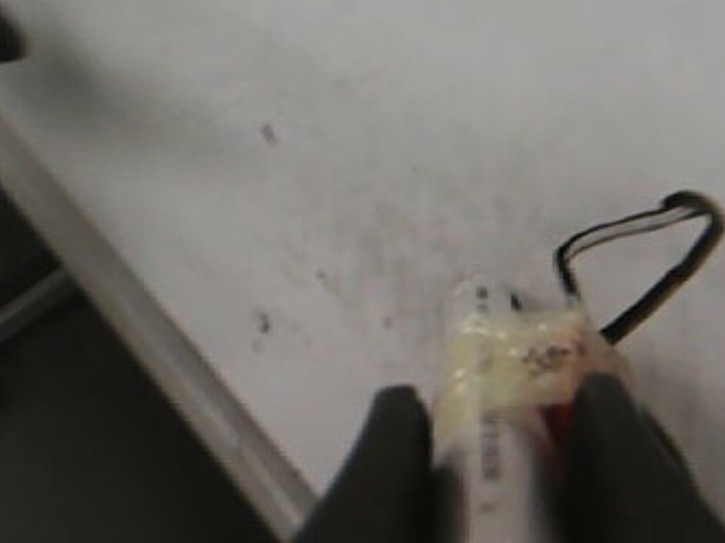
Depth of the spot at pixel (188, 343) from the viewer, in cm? About 34.6 cm.
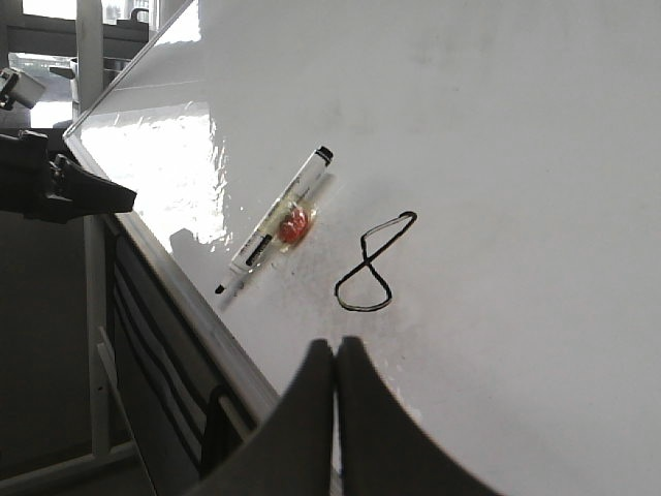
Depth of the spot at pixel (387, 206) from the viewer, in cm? About 35.6 cm.
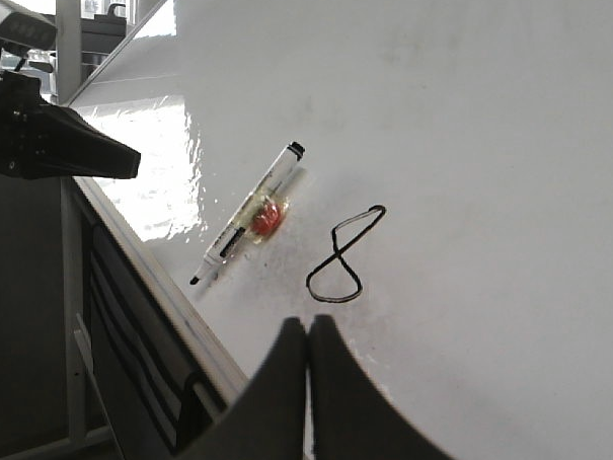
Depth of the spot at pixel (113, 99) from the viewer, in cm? About 75.0 cm.
